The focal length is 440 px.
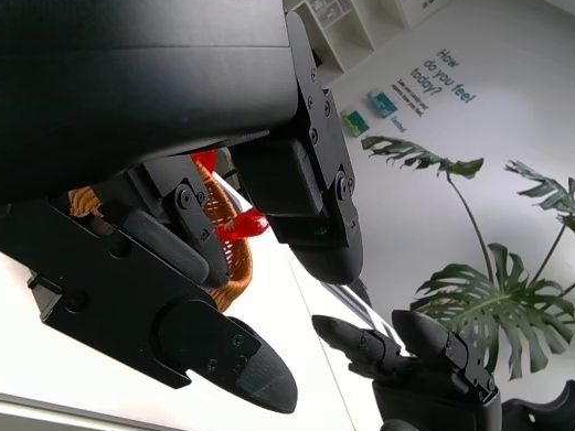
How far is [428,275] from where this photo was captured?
2757mm

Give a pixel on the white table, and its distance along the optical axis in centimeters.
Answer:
(1, 322), 25.2 centimeters

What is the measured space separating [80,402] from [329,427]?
1.146 ft

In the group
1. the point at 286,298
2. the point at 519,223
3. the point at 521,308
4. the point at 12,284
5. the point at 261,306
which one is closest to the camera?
the point at 12,284

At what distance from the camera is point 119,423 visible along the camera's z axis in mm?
284

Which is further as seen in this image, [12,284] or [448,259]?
[448,259]

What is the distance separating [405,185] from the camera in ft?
10.260

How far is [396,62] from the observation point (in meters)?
3.706

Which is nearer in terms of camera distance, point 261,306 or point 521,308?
point 261,306

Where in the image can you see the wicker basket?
(242, 265)

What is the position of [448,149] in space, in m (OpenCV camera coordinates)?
(1.138, -0.467, 3.089)

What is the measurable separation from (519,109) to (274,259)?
2.830 meters

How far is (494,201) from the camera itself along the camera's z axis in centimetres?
275.7

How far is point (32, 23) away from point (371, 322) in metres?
1.175

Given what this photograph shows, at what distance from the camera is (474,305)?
5.005 ft

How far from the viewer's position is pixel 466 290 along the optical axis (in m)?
1.629

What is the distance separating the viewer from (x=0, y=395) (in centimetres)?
22.8

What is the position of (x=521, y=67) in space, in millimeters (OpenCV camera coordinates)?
(1657, -1048, 3096)

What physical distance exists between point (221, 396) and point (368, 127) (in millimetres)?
3360
